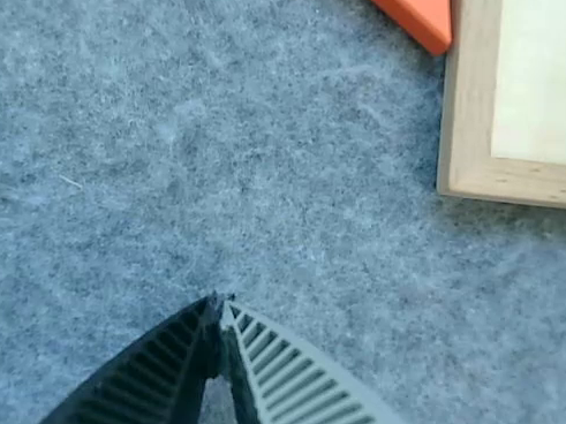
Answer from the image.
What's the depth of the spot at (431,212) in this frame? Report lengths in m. 0.133 meters
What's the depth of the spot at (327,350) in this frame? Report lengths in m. 0.128 meters
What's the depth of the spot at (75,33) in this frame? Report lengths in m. 0.134 meters
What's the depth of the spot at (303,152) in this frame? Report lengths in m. 0.133 meters
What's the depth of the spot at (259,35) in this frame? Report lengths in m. 0.136 meters
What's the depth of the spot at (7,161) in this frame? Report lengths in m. 0.130 meters
